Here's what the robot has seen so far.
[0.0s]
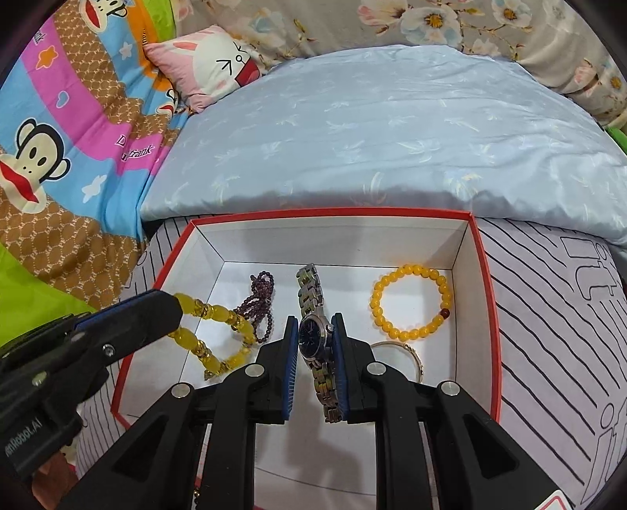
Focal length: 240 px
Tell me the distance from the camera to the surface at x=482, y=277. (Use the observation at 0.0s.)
I'd estimate 11.2 cm.

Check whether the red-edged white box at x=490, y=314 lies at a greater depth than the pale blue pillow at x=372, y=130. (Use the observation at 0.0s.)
no

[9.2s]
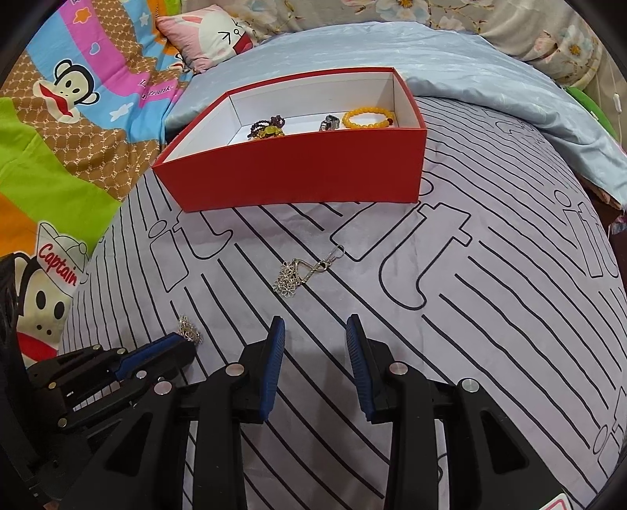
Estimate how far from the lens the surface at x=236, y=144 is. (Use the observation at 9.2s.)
Maybe 15.0 cm.

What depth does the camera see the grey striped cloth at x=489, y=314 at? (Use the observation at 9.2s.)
Its depth is about 12.3 cm.

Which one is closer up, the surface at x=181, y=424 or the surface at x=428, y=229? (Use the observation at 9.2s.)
The surface at x=181, y=424 is nearer.

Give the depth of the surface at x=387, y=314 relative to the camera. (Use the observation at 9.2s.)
I'd say 14.1 cm.

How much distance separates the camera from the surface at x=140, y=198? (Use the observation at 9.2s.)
Its depth is about 27.1 cm.

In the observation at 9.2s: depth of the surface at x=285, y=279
It's about 16.5 cm away.

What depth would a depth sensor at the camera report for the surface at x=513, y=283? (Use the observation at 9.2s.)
Around 12.7 cm.

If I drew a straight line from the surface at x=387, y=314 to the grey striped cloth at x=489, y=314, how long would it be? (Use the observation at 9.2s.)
7.0 cm

